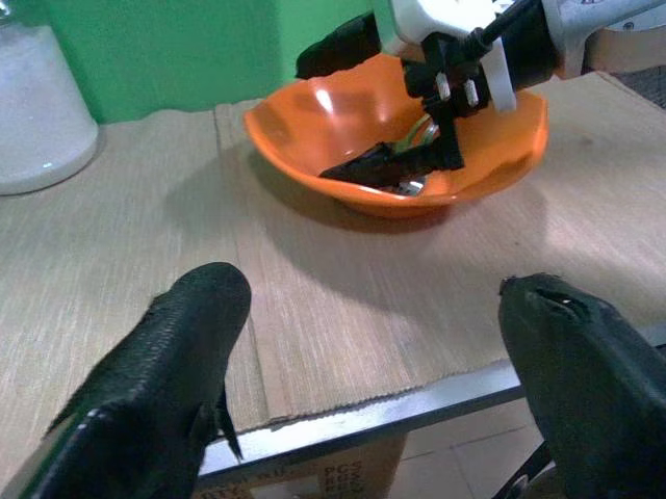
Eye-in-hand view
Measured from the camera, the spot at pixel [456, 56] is 21.1 cm away.
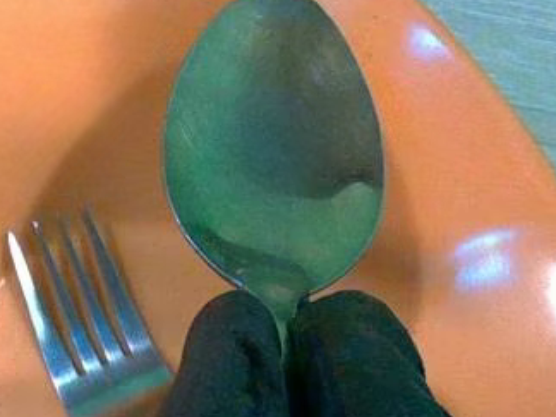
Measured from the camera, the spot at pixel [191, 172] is 12.4 cm away.
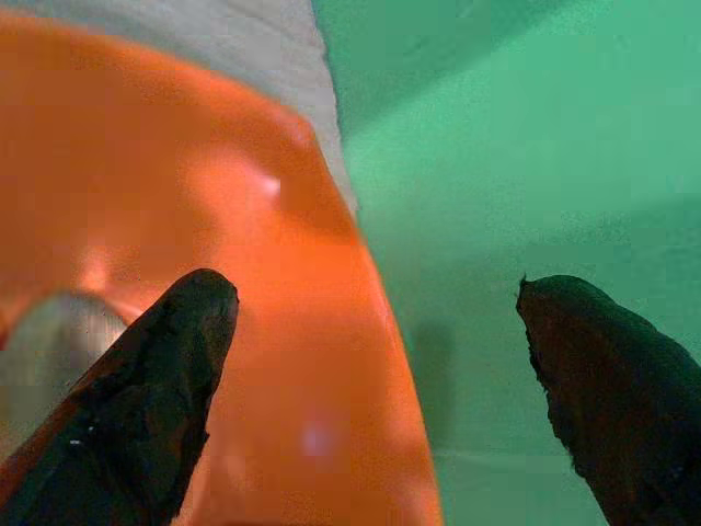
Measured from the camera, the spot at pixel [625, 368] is 6.8 cm away.
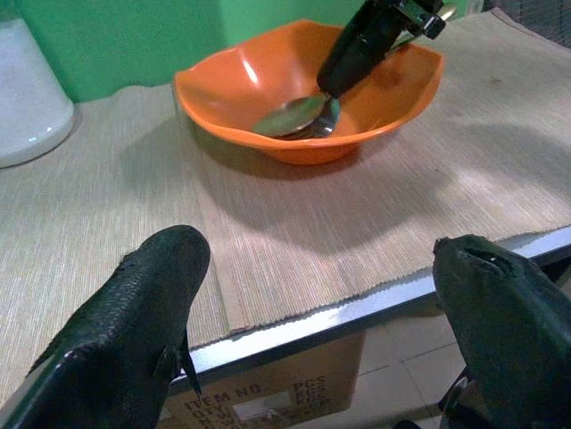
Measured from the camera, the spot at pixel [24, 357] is 19.9 cm away.
